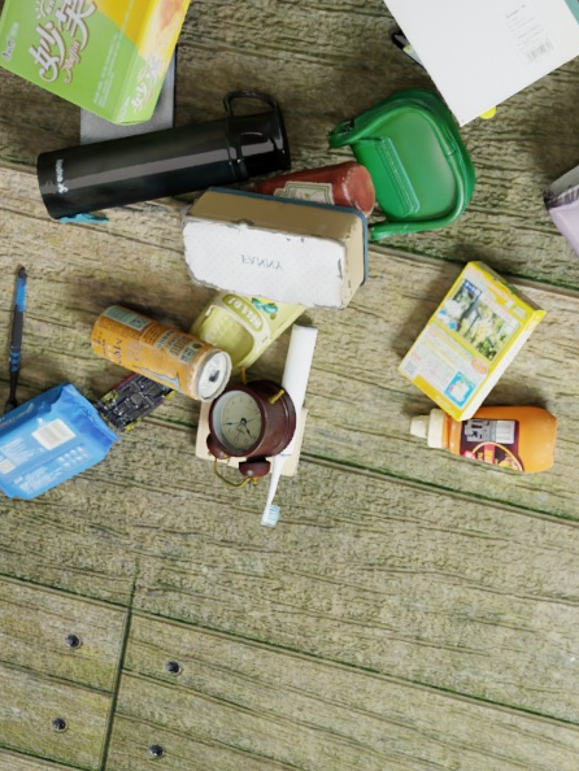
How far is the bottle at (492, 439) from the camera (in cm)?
123.0
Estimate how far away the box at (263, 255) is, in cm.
111.5
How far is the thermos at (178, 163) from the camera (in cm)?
117.4
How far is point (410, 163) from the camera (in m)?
1.112
